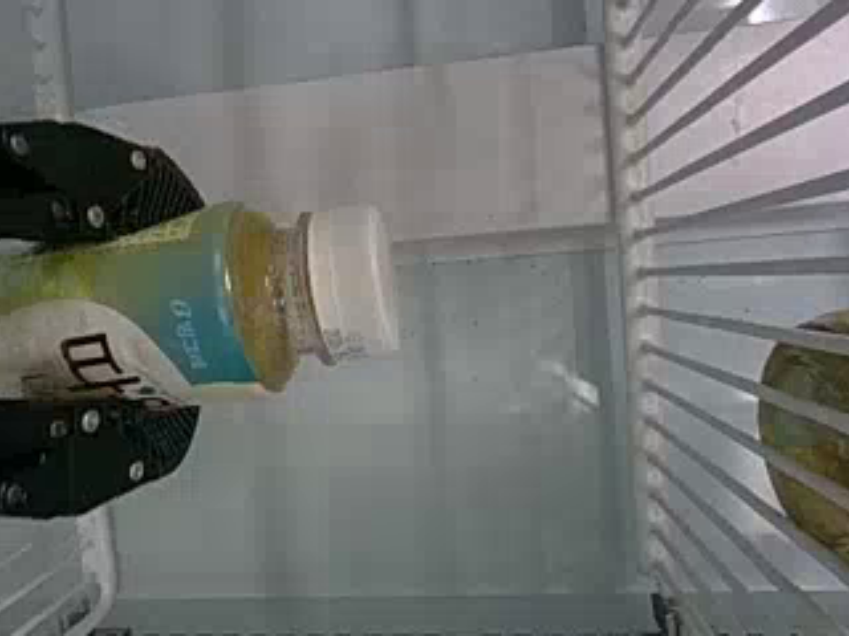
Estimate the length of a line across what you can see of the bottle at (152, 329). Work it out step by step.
Real size ≈ 4.5 cm
Endpoints: (139, 231), (163, 407)
Size in the image = √((163 - 139)² + (407 - 231)²) = 178 px
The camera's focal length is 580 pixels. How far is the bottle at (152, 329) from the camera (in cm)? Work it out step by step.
Depth = focal length × real size / size in the image = 580 × 4.5 / 178 = 14.7 cm
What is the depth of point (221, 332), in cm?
13.5
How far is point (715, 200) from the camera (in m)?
0.262
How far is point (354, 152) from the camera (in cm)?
28.3
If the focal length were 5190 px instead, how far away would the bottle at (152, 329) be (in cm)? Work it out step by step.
Depth = focal length × real size / size in the image = 5190 × 4.5 / 178 = 131.2 cm
